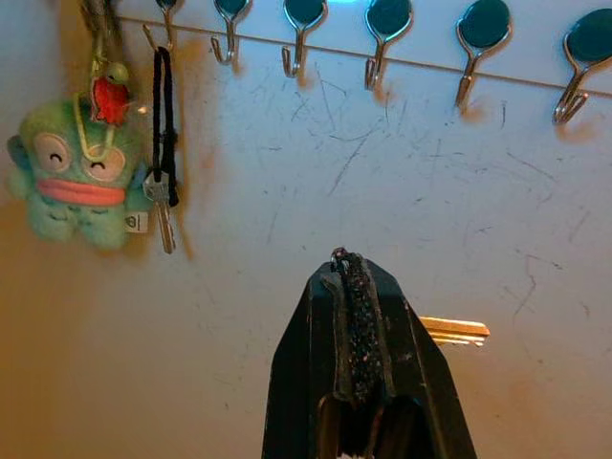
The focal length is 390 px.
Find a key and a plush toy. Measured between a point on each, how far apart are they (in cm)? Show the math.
Key: pixel (156, 190), depth ≈ 24.7 cm
Plush toy: pixel (77, 179), depth ≈ 22.8 cm
Offset across the image ≈ 4.0 cm
Depth offset = 24.7 − 22.8 = 1.9 cm
Straight-line distance = √(offset across the image² + depth offset²) = √(4.0² + 1.9²) = 4.4 cm
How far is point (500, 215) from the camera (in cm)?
18.3
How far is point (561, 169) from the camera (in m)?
0.17
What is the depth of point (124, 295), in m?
0.29
